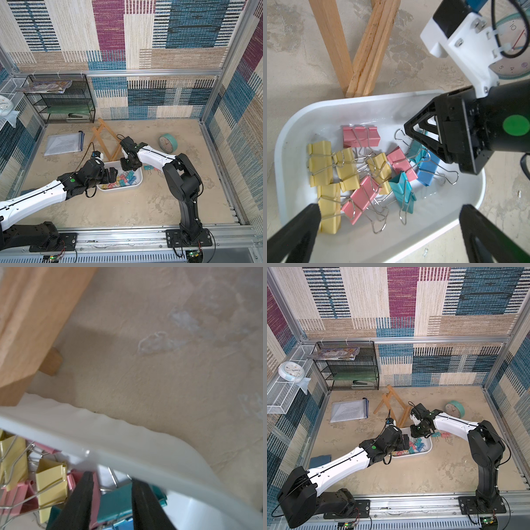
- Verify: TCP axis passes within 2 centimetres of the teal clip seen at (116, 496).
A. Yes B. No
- B
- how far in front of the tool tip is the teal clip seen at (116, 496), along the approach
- 1.5 centimetres
